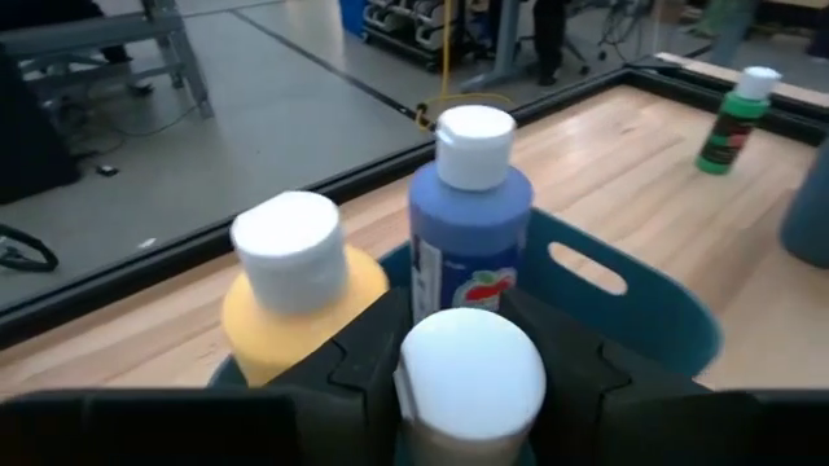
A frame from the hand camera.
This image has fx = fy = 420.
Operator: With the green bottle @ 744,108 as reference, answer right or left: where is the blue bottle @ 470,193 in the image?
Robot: Left
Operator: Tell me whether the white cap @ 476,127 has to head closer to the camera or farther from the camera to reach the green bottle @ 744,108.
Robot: Farther
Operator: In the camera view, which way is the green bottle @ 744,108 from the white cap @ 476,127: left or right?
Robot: Right
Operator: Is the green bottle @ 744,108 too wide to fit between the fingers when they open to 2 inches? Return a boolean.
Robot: False
